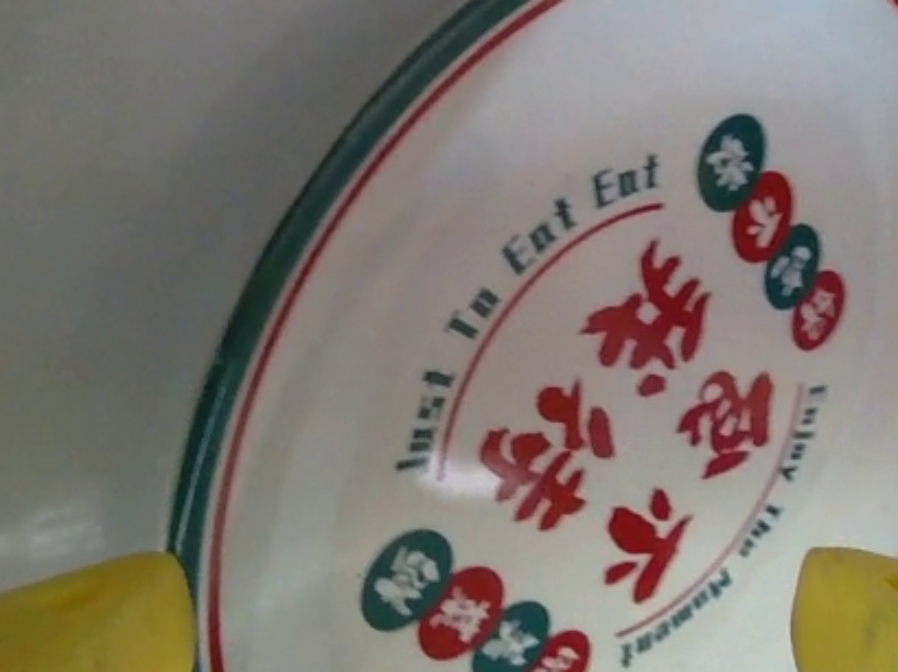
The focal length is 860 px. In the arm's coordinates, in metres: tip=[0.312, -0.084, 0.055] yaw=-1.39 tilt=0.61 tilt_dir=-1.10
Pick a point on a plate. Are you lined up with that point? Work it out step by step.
Plate: pixel (623, 320)
Going straight down, the gripper lands at: (363, 477)
Error right in the image ≈ 0.048 m
Error up in the image ≈ 0.014 m
Image right, in the arm's axes = (cos(yaw), sin(yaw)) = (cos(-1.39), sin(-1.39)) = (0.180, -0.984)
Image up, in the arm's axes = (-sin(yaw), cos(yaw)) = (0.984, 0.180)
Move = error right × image right + error up × image up = 0.048 × (0.180, -0.984) + 0.014 × (0.984, 0.180) = (0.022, -0.045) m
Goal = tip + move = (0.312, -0.084) + (0.022, -0.045) = (0.334, -0.129) m
Length of the move = √(0.022² + (-0.045)²) = 0.050 m
Lined up (within 0.02 m)? 0.050 ≥ 0.02, so no
